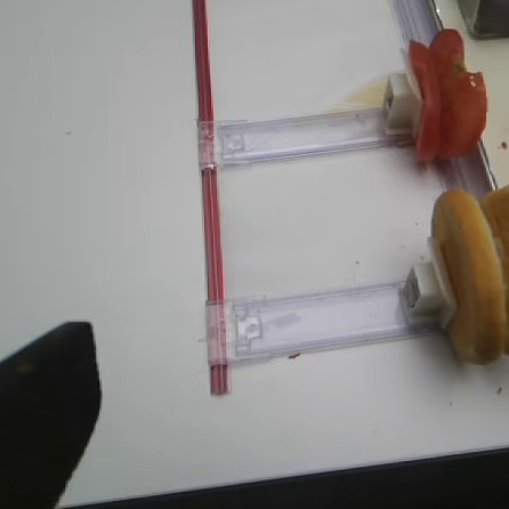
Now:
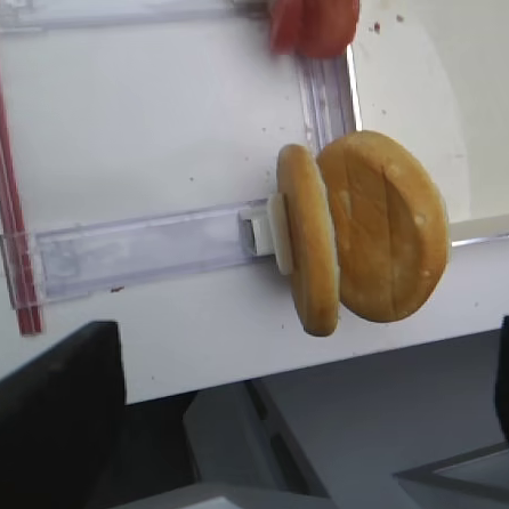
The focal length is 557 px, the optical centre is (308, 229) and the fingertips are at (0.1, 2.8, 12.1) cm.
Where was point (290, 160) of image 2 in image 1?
[445, 198]
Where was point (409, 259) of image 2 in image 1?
out of view
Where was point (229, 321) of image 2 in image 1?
[394, 392]
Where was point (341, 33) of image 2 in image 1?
[474, 125]
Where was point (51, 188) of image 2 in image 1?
[247, 269]
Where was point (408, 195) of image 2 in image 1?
out of view
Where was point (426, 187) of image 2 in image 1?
out of view
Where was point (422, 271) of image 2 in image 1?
out of view
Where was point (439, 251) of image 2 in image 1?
out of view
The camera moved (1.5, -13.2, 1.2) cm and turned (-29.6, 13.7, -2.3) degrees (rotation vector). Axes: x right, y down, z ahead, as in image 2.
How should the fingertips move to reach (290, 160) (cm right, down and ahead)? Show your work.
Same point in image 1: (445, 198)
Lens distortion: small
With the camera's turn undone = (445, 198) rotated by (29.6, -13.7, 2.3) degrees = (326, -120)
Parallax in y = -120 - 160 = -280 px
Pixels from centre = -120 - 229 = -349 px
Depth = (focal length × move down - pixels from centre × move ahead) / parallax = (557 × (-13.2) - (-349) × 1.2) / (-280) = (-7352.4 - (-418.8)) / (-280) = -6933.6 / (-280) = 24.8 cm
Right of the camera = (x - centre x) × depth / focal length = (290 - 308) × 24.8 / 557 = -0.8 cm
Down from the camera = (y - centre y) × depth / focal length = (160 - 229) × 24.8 / 557 = -3.1 cm
From the fingertips = (right, down, depth) - fingertips = (-0.8, -3.1, 24.8) - (0.1, 2.8, 12.1) = (-0.9, -5.9, 12.7) cm
Between the fingers? no
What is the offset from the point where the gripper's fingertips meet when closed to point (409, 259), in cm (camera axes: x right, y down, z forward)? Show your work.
Same point in image 1: out of view, so can't triangulate
Depth by eye ≈ 24.7 cm
Right of the camera = (x - centre x) × depth / focal length = (409 - 308) × 24.7 / 557 = 4.5 cm
Down from the camera = (y - centre y) × depth / focal length = (259 - 229) × 24.7 / 557 = 1.3 cm
From the fingertips = (right, down, depth) - fingertips = (4.5, 1.3, 24.7) - (0.1, 2.8, 12.1) = (4.4, -1.5, 12.6) cm
Between the fingers? no
